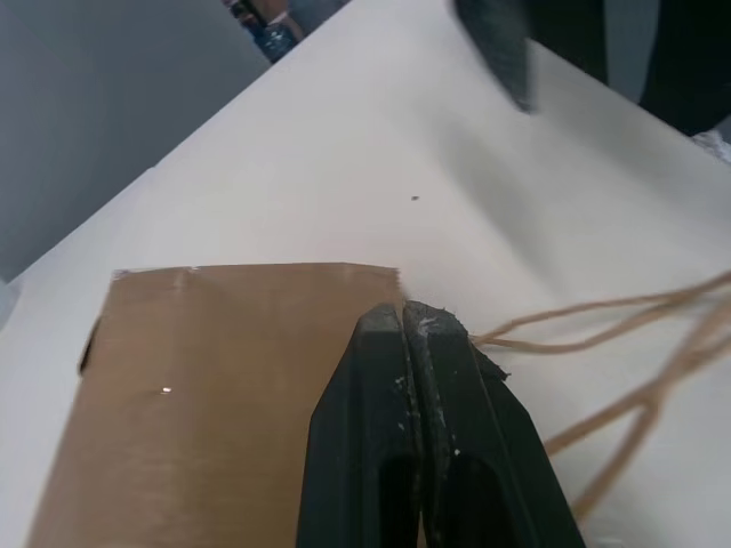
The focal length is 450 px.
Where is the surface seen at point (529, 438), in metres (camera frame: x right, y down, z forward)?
(0.023, 0.023, 0.062)

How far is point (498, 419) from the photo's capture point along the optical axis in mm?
62

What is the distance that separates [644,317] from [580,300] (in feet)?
0.078

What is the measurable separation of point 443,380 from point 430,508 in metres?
0.017

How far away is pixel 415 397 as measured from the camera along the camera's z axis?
66mm

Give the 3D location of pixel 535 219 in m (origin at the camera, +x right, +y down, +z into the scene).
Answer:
(0.083, -0.027, 0.217)

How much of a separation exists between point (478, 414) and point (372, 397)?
0.015m

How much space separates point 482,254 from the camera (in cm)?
22.2

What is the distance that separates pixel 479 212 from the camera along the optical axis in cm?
23.9

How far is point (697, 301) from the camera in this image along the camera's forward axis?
0.157 metres

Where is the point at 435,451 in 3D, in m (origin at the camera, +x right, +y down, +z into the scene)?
(0.010, 0.024, 0.060)

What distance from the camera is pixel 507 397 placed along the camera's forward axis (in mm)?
67

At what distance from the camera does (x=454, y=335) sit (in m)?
0.077

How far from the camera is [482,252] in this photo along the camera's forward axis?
0.732ft

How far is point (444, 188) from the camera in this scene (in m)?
0.263
